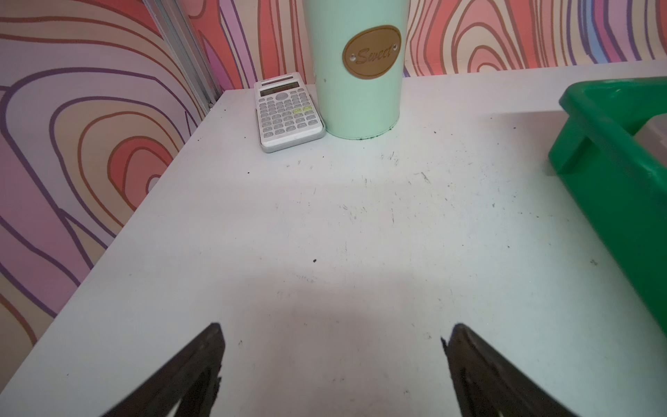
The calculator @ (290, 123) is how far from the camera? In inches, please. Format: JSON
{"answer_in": 11.5}

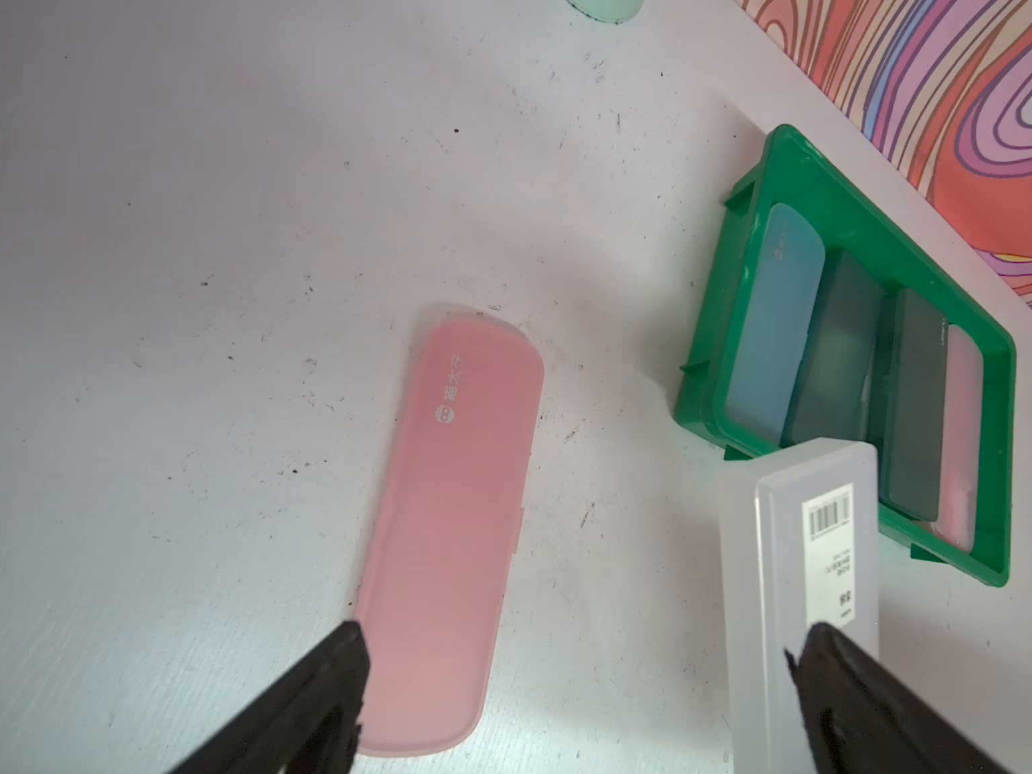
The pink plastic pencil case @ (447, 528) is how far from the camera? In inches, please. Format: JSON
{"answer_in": 9.5}

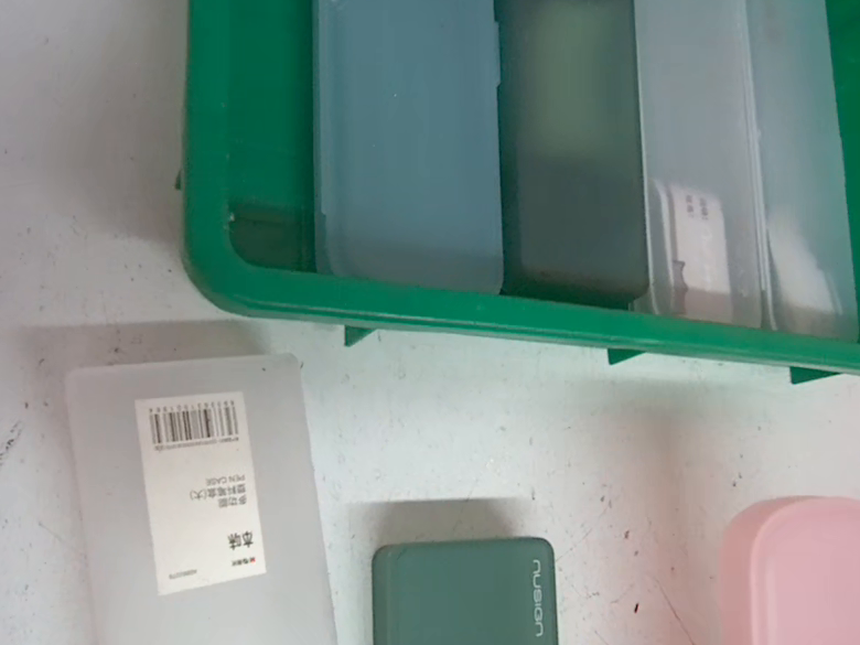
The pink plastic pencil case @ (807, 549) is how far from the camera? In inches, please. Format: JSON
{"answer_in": 10.6}

